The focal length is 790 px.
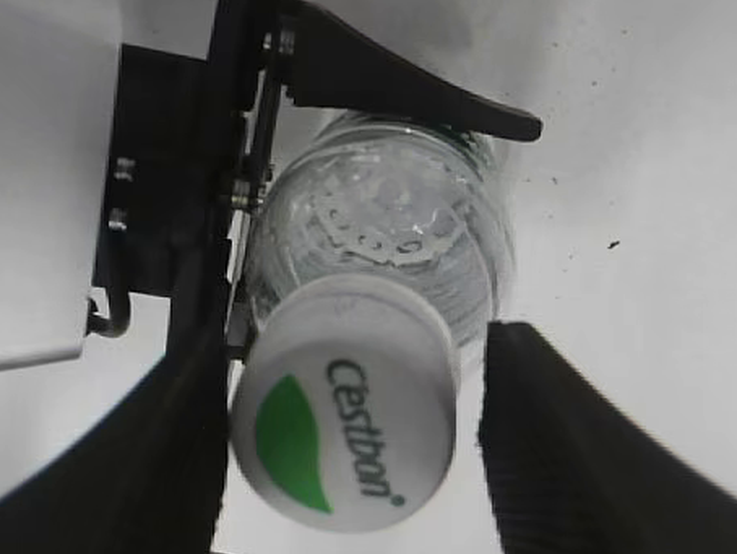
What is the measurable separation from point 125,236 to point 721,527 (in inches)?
5.98

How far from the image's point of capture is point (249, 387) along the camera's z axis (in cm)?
11.2

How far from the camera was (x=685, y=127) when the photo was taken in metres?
0.25

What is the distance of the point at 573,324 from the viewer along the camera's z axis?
0.29 metres

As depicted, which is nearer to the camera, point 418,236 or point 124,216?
point 418,236

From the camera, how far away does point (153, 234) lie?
19.0cm

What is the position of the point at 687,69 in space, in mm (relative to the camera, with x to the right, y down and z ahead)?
(99, -64, 244)

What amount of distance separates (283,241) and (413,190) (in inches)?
1.18

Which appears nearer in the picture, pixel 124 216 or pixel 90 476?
pixel 90 476

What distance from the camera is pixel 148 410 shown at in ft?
0.30

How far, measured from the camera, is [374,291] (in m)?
0.12

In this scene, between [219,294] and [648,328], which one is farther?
[648,328]

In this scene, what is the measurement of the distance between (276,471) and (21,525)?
46mm

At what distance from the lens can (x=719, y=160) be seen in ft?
0.83

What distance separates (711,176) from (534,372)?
0.18m

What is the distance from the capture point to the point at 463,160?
0.18 m

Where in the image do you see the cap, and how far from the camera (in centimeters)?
(346, 418), 11.0 centimeters

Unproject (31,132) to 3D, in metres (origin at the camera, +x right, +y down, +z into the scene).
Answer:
(-0.054, -0.023, 0.127)
